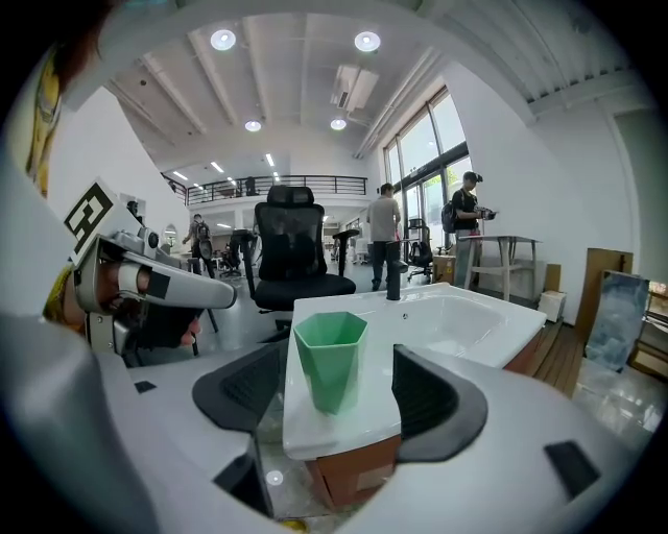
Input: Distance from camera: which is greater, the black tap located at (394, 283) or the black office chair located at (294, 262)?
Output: black office chair
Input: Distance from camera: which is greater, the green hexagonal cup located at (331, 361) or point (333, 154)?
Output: point (333, 154)
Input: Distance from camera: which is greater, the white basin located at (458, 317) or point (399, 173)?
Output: point (399, 173)
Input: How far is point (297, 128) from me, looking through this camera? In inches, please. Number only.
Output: 183.1
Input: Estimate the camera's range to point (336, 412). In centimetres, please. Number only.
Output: 12.5
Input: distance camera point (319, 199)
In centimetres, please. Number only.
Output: 544.3
